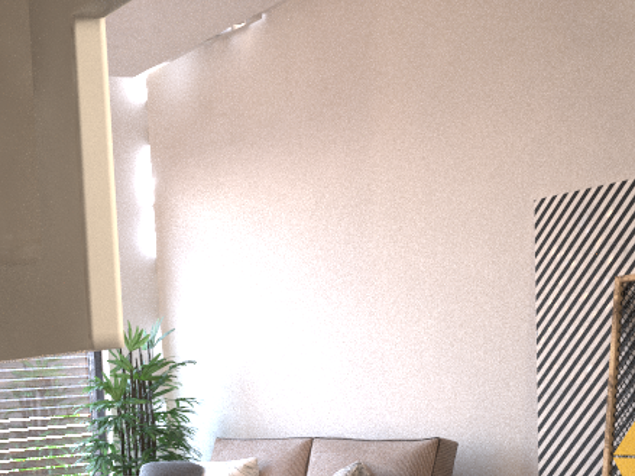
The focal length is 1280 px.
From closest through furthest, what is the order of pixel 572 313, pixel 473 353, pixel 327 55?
pixel 572 313, pixel 473 353, pixel 327 55

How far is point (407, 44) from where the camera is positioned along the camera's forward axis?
7.04m

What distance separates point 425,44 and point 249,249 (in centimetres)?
201

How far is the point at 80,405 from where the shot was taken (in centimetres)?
893

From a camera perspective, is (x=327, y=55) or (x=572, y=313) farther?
(x=327, y=55)

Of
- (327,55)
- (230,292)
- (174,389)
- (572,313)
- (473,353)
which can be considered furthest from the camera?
(174,389)

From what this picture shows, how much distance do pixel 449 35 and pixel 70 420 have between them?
3.95m

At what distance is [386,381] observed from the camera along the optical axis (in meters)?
7.15

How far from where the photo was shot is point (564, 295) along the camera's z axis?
6043 mm

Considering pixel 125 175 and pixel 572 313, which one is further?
pixel 125 175

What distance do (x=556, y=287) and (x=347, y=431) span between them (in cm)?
185

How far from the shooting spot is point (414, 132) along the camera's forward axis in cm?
698

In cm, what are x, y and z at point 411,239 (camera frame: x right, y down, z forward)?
(50, 1, 699)

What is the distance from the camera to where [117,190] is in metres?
9.15

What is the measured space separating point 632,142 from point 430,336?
1.60 metres

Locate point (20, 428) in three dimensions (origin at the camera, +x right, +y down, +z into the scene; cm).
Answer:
(-204, 132, 864)

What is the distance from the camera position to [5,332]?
71cm

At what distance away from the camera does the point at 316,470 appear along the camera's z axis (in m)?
6.89

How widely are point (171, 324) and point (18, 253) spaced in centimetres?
849

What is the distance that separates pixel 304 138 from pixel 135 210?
192 centimetres

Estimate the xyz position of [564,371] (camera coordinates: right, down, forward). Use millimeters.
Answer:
(1117, 609, 5995)

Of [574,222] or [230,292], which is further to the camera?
[230,292]

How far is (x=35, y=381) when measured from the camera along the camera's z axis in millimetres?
8759
